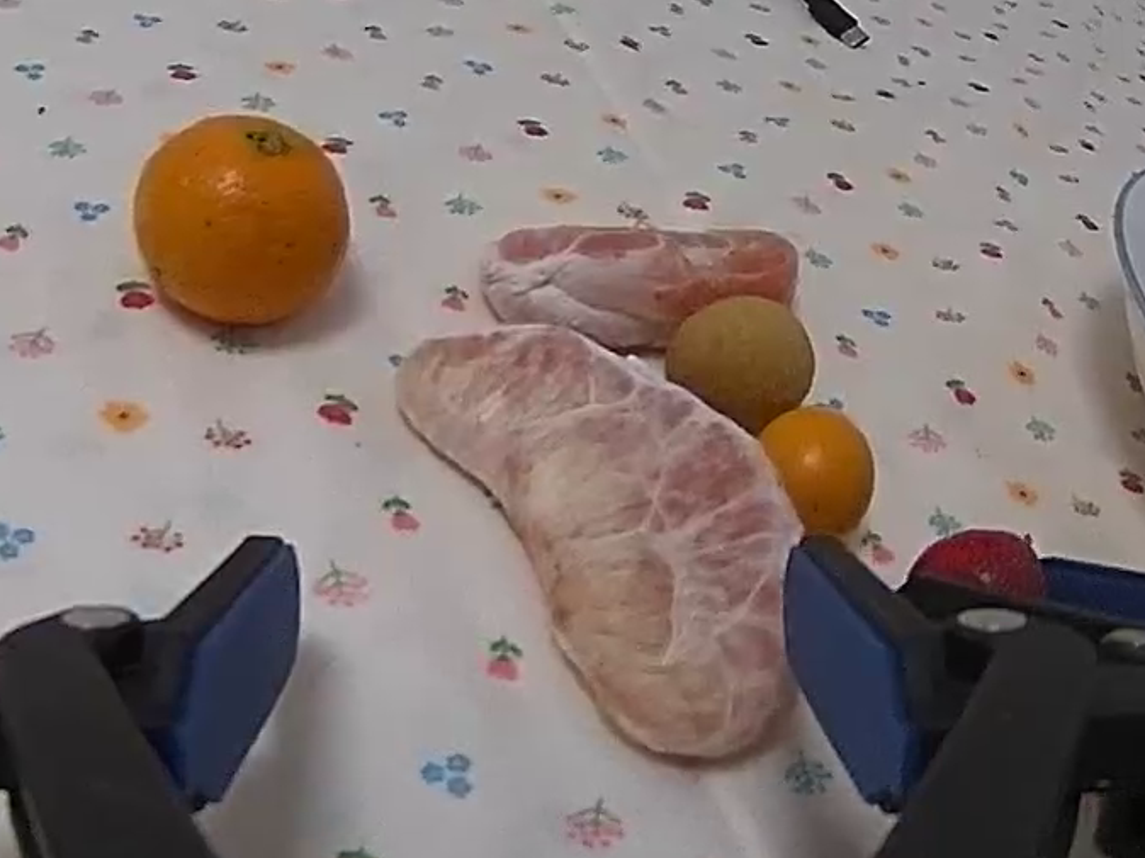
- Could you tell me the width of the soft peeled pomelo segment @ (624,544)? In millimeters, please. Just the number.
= 42
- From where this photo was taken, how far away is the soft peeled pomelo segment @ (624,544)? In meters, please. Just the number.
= 0.190
